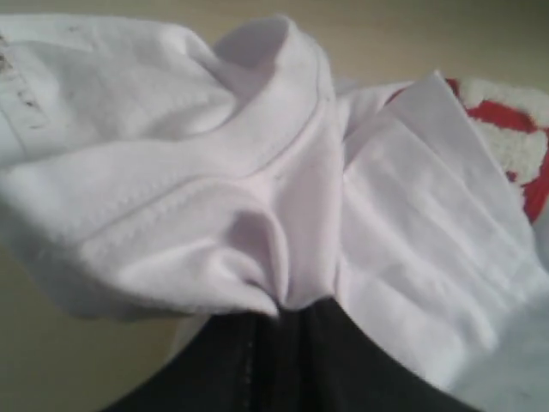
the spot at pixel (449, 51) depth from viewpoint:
26.6 centimetres
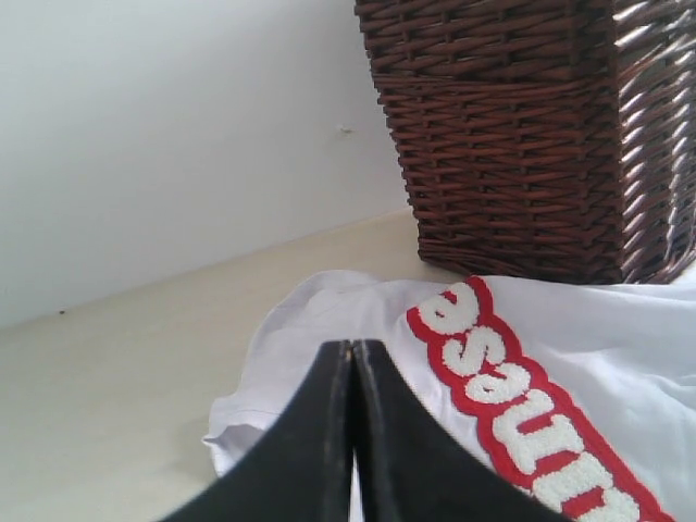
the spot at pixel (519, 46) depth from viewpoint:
34.9 centimetres
